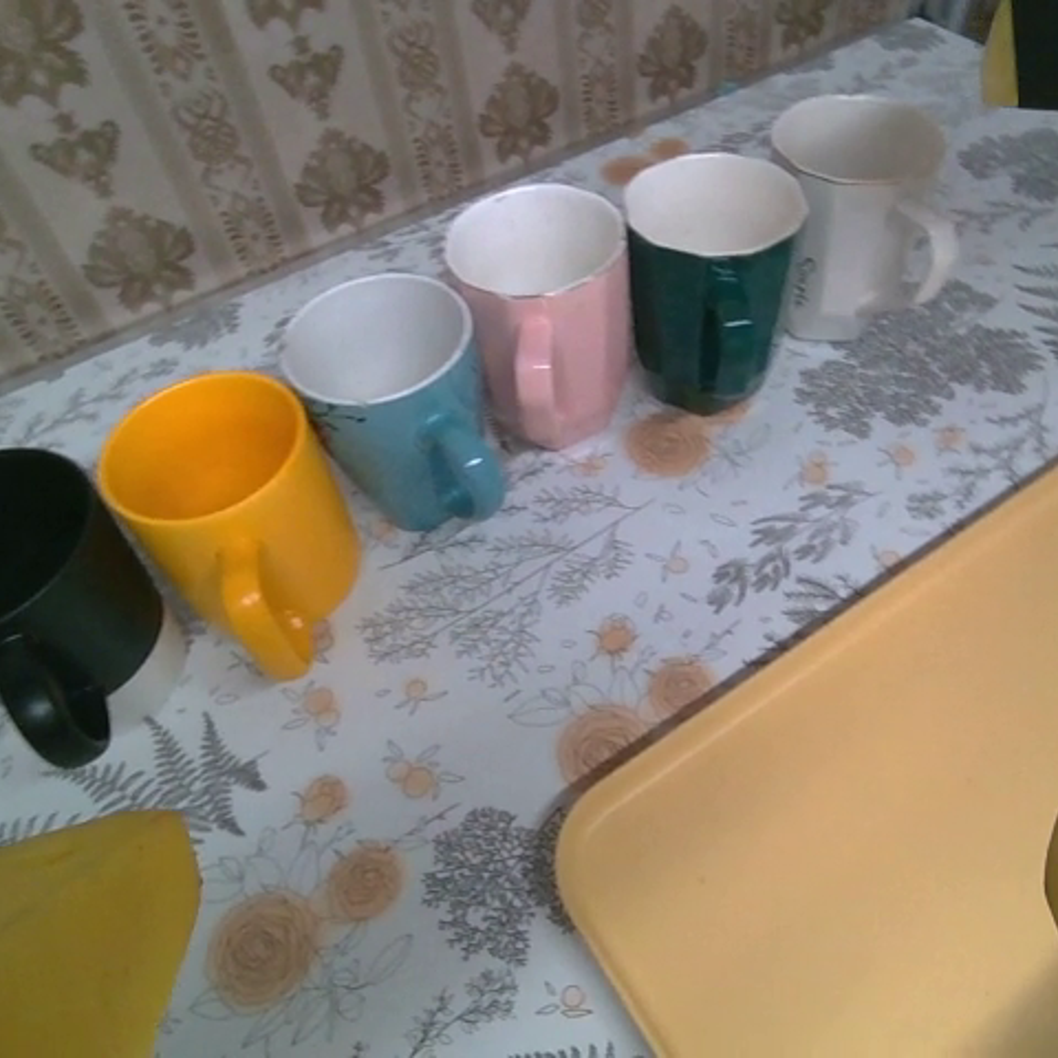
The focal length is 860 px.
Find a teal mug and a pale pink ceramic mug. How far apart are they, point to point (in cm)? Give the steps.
Teal mug: at (715, 221), depth ≈ 42.5 cm
Pale pink ceramic mug: at (534, 254), depth ≈ 41.2 cm
Difference in the image plane ≈ 9.1 cm
Depth difference = 42.5 - 41.2 = 1.3 cm
Straight-line distance = √(difference in the image plane² + depth difference²) = √(9.1² + 1.3²) = 9.2 cm
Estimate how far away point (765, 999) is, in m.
0.292
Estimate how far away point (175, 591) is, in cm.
40.2
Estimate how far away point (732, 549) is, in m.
0.410
